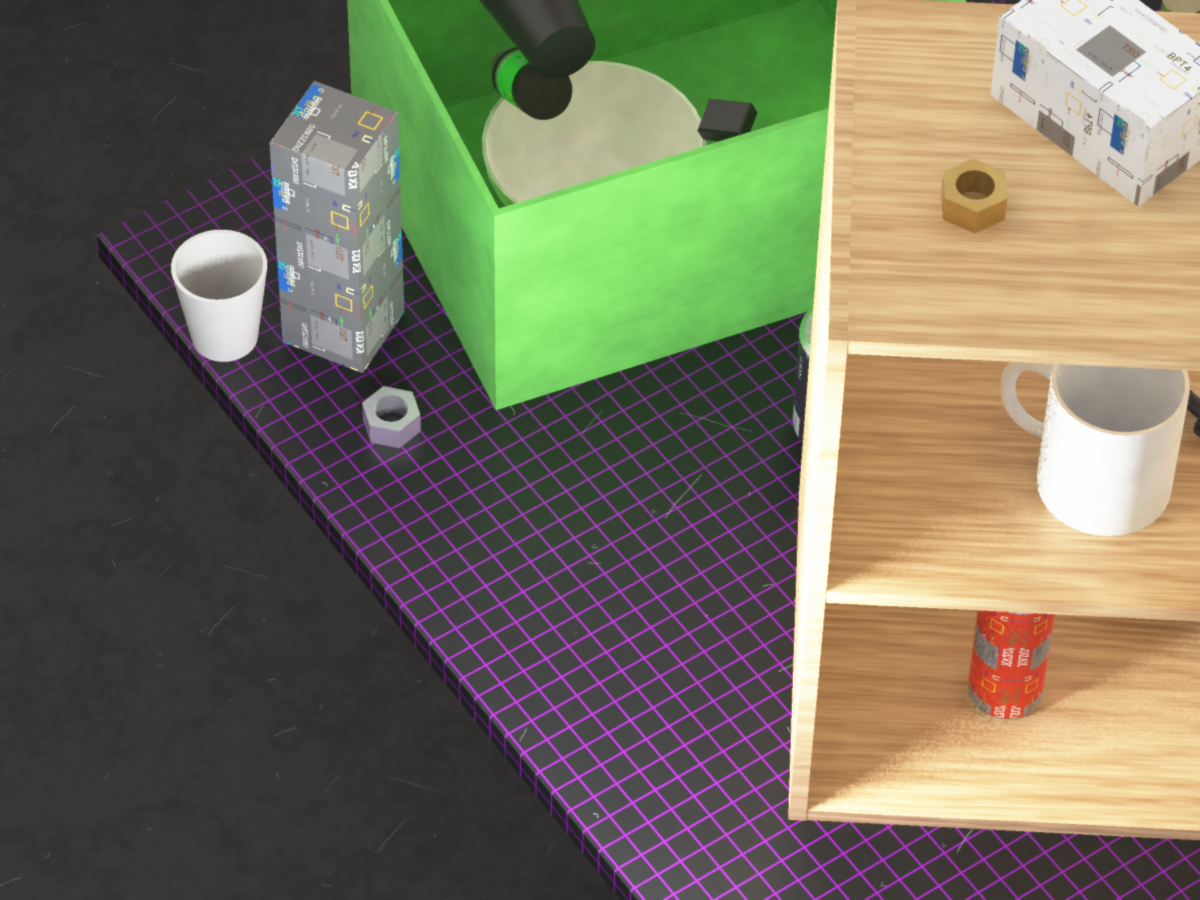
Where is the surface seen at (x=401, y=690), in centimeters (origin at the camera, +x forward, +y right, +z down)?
(430.2, -18.7, 22.6)

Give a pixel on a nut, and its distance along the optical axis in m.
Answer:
(977, 182), 2.843 m

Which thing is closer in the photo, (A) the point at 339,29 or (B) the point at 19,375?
(B) the point at 19,375

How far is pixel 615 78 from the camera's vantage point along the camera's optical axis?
354.3cm

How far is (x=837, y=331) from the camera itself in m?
2.779

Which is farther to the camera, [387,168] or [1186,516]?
[387,168]

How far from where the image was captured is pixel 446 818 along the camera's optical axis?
421.4 cm

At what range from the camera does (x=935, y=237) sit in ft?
9.276

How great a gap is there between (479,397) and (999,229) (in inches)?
26.89

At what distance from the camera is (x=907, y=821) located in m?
3.184

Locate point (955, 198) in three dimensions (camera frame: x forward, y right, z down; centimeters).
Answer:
(282.0, 21.9, -15.5)

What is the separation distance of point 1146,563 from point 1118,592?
0.031 metres

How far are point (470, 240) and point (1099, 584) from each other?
23.30 inches

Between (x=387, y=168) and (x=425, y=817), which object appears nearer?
(x=387, y=168)

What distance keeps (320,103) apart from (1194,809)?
0.800m

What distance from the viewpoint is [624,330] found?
3.400 meters

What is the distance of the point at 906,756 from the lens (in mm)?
3209

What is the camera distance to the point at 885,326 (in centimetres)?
278.3
